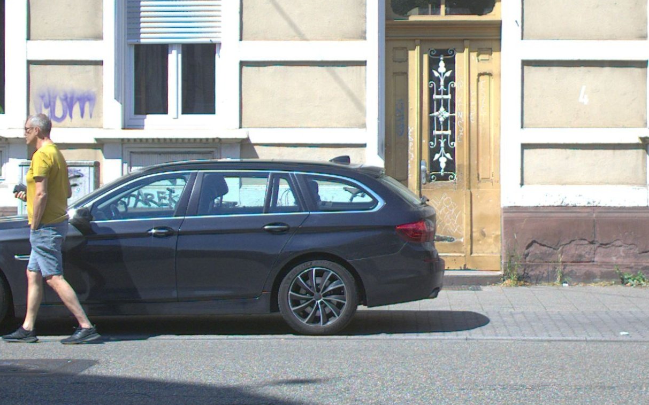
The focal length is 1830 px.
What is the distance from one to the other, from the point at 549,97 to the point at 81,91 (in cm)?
517

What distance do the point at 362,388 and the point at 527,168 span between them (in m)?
9.14

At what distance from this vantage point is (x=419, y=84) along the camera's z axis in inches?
805

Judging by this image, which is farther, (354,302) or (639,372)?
(354,302)

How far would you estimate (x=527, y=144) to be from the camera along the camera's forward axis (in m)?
20.1

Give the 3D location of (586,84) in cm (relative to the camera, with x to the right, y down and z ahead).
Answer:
(289, -129, 2013)

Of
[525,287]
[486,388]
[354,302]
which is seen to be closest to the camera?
[486,388]

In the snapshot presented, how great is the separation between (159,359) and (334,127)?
7184 mm

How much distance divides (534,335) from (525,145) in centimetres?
485

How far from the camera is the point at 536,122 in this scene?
793 inches

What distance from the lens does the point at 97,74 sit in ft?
66.7

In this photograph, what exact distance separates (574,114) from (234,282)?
19.9ft

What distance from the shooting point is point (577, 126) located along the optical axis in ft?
66.0

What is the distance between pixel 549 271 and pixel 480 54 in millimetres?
2531

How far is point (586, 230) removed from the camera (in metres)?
20.0

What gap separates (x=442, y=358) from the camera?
13563 mm

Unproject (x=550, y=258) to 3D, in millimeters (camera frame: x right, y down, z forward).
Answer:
(2476, 616, 20031)

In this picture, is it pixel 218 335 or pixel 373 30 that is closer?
pixel 218 335

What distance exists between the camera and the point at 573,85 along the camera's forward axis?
20112mm

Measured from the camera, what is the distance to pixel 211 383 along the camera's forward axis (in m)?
11.7

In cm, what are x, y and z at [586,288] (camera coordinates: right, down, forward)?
(281, 92, 1966)

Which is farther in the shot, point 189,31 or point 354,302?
point 189,31

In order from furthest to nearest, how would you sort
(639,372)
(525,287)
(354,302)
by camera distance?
(525,287) > (354,302) > (639,372)
